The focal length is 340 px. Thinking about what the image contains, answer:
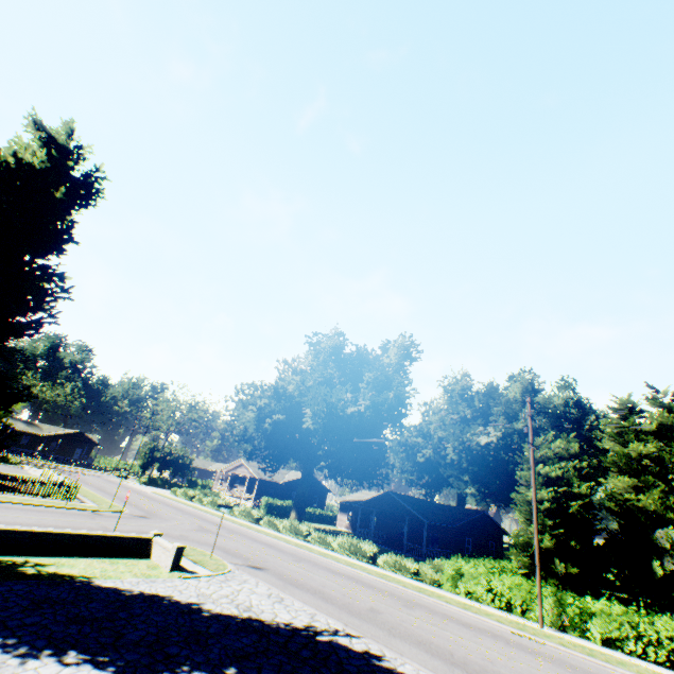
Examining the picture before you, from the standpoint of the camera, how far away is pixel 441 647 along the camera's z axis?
1187cm

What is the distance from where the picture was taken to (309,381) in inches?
1604

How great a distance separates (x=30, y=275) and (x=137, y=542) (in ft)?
40.4

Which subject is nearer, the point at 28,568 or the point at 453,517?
the point at 28,568

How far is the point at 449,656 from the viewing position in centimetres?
1128

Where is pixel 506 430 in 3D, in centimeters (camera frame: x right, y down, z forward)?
(2329, 1297, 4648)

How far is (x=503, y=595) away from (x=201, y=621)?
17.2m

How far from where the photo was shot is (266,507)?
4740 cm

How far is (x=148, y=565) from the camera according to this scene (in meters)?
14.5

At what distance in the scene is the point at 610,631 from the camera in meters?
16.0

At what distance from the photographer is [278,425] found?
35.6 meters

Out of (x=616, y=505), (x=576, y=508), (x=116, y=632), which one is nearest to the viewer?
(x=116, y=632)

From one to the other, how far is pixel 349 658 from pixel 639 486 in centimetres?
4913

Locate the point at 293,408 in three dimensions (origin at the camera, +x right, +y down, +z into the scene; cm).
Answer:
(-479, 803, 3763)

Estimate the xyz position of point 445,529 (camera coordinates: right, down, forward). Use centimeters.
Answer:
(1216, 2166, 3799)

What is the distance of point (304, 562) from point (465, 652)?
12128 millimetres

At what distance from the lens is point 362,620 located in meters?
13.0

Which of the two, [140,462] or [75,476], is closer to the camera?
[75,476]

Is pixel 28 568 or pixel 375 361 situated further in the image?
pixel 375 361

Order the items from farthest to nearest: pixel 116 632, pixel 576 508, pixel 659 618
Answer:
pixel 576 508, pixel 659 618, pixel 116 632

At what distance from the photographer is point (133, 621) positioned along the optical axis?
30.5 ft

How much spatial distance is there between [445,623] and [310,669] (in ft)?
29.8

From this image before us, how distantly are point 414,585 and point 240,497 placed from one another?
4422 centimetres
